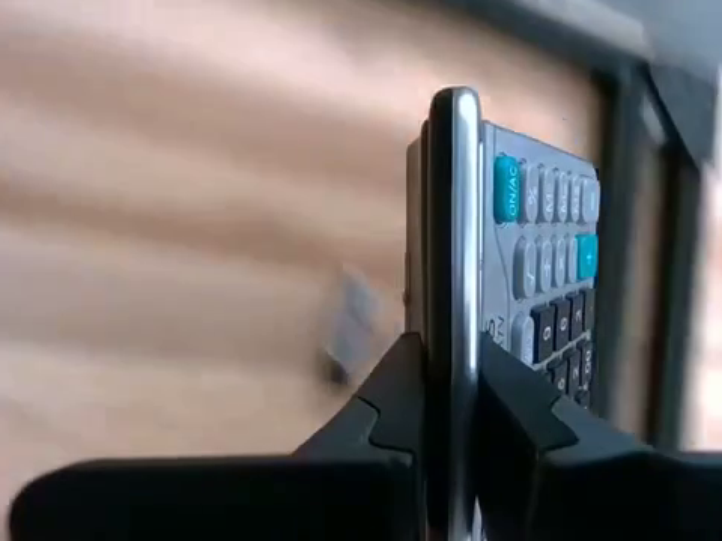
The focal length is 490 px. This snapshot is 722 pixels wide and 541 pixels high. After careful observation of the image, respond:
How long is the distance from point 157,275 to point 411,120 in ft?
0.433

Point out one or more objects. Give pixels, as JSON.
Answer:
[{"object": "calculator", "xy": [537, 286]}]

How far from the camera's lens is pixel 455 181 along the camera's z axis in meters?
0.073

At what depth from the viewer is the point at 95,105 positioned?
7.52 inches

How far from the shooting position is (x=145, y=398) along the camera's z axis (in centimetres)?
19.4

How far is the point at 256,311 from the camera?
0.208 m

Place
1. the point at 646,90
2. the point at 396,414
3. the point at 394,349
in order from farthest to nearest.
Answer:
the point at 646,90
the point at 394,349
the point at 396,414

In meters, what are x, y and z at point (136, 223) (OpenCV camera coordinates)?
(-0.085, -0.018, 0.194)

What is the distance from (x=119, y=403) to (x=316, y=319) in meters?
0.081

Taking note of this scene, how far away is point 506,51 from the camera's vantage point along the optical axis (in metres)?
0.252

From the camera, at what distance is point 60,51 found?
0.188m

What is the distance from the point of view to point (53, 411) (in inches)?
7.26

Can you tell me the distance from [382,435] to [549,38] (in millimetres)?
267

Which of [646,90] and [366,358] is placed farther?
[646,90]

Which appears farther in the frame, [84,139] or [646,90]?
[646,90]

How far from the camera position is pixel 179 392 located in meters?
0.198

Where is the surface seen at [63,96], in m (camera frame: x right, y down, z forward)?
(-0.108, -0.064, 0.188)

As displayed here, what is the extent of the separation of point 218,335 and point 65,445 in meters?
0.064
